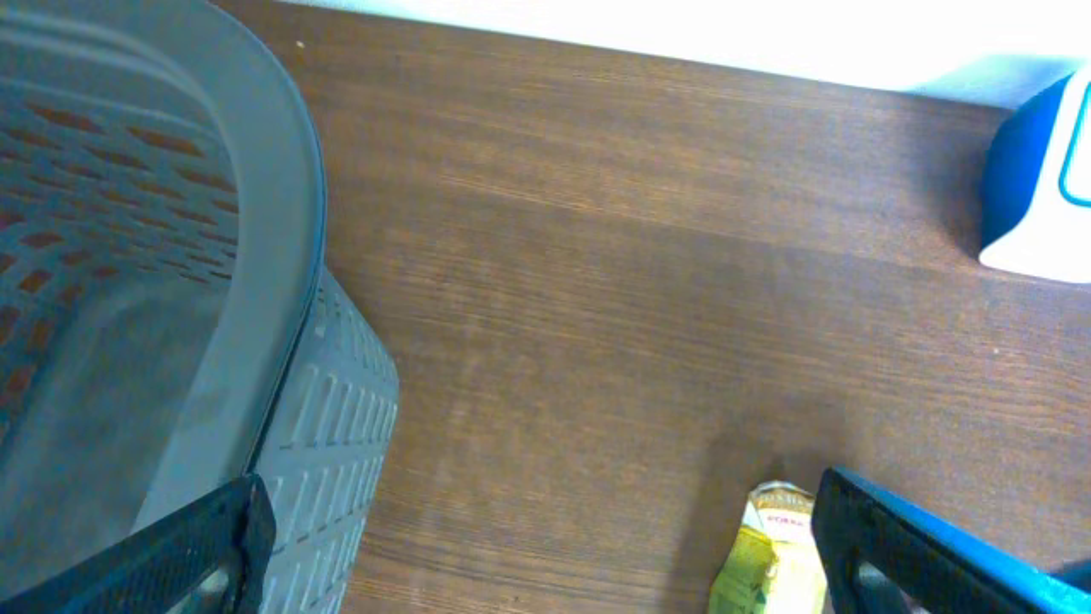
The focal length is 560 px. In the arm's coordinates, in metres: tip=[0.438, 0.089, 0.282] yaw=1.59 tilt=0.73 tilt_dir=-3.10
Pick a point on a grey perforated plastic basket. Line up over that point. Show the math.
Grey perforated plastic basket: at (164, 186)
Spot straight below the gripper: (552, 475)
Offset right in the image ≈ -0.176 m
Offset up in the image ≈ 0.125 m
Image right, in the arm's axes = (cos(yaw), sin(yaw)) = (cos(1.59), sin(1.59)) = (-0.019, 1.000)
Image up, in the arm's axes = (-sin(yaw), cos(yaw)) = (-1.000, -0.019)
Move = offset right · image right + offset up · image up = -0.176 · (-0.019, 1.000) + 0.125 · (-1.000, -0.019) = (-0.122, -0.178) m
Goal = tip + move = (0.438, 0.089) + (-0.122, -0.178) = (0.316, -0.089) m
Distance to move = √((-0.122)² + (-0.178)²) = 0.216 m
Lined up before the move (within 0.02 m)? 0.216 ≥ 0.02, so no
